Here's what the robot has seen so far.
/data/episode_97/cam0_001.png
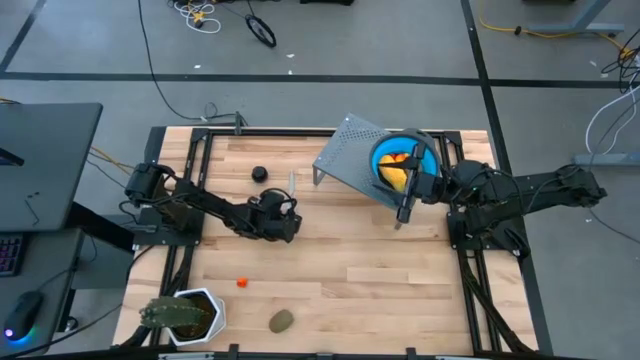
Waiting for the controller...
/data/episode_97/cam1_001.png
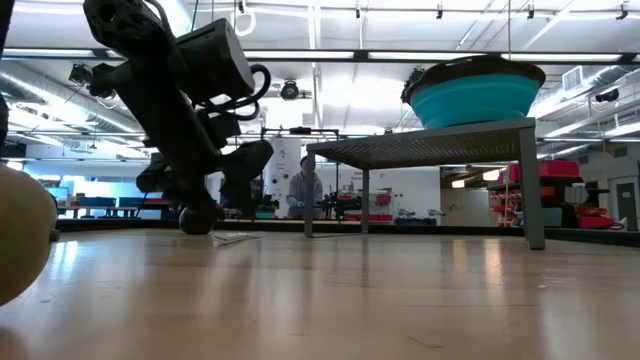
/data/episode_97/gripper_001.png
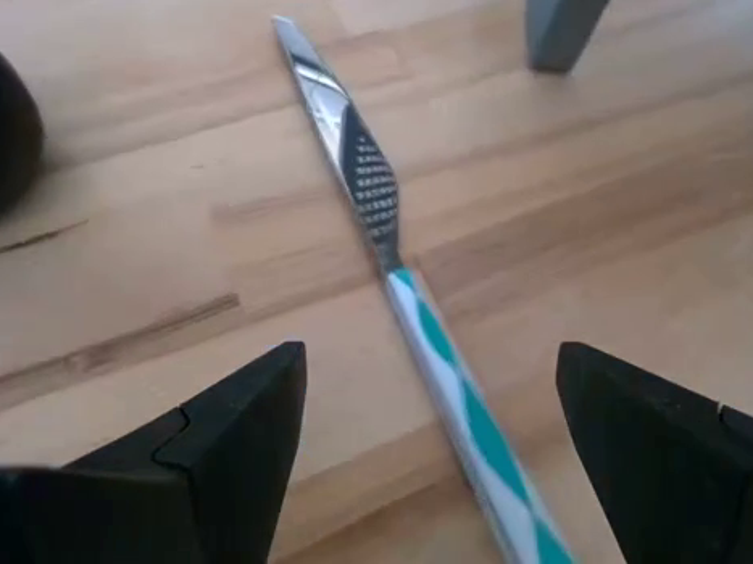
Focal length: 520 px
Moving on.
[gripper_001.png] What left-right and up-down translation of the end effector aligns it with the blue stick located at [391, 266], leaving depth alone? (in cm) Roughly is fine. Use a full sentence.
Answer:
In the wrist camera view, aligning the jaws with the blue stick located at [391, 266] takes a move of 1 cm left and 1 cm up.
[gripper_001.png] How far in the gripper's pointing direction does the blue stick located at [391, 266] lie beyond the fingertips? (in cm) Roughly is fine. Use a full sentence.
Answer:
Only counting the approach direction, the blue stick located at [391, 266] is forward of the fingertip plane by 4 cm.
